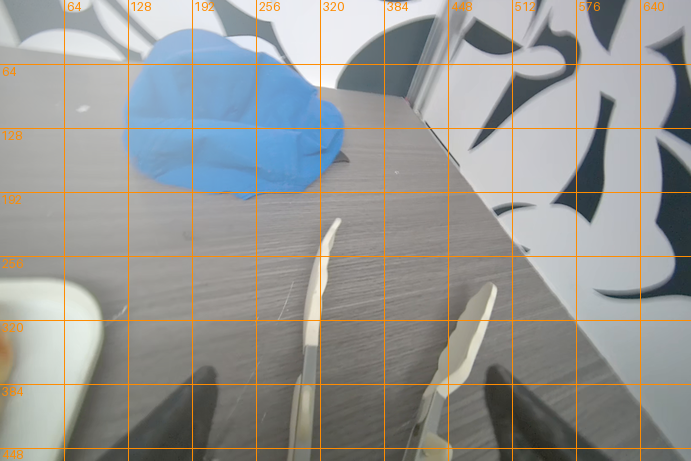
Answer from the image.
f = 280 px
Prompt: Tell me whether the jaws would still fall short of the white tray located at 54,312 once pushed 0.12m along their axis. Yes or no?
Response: no

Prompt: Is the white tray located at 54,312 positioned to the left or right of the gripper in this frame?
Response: left

